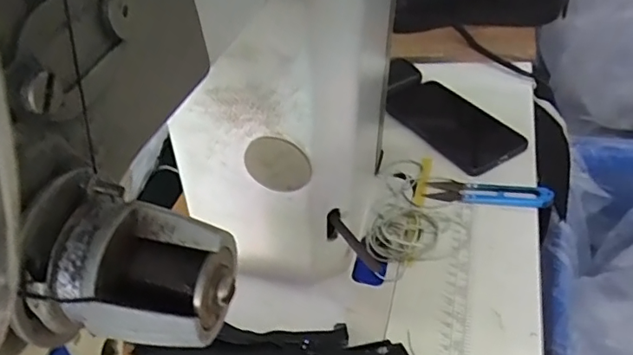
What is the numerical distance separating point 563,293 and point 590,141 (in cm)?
32.2

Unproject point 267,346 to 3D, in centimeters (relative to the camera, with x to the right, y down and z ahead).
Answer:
(-3.5, 12.0, 37.8)

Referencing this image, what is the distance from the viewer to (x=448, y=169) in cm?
55.7

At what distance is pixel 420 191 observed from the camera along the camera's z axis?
21.16 inches

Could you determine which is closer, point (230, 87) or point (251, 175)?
point (230, 87)

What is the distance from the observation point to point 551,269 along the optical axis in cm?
66.5

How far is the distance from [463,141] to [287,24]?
36.7 cm

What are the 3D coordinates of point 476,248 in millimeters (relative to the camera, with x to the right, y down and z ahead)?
(141, 62, 473)

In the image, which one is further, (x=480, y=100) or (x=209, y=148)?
(x=480, y=100)

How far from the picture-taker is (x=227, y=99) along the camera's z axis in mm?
339

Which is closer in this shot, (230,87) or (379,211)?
(230,87)

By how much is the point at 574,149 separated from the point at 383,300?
558mm

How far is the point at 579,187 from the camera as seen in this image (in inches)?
32.44

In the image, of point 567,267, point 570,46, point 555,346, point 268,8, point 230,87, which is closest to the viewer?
point 268,8

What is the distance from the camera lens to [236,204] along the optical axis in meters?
0.408

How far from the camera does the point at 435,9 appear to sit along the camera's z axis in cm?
80.2

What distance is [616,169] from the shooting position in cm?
83.9

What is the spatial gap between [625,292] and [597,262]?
11.51 inches

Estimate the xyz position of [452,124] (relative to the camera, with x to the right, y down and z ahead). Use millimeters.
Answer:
(157, -62, 619)

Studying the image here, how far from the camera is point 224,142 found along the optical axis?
36.6 cm

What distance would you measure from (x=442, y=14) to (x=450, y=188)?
1.252 ft

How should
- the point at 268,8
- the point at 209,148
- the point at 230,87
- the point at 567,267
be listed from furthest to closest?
the point at 567,267, the point at 209,148, the point at 230,87, the point at 268,8

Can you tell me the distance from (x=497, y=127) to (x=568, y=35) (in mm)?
572
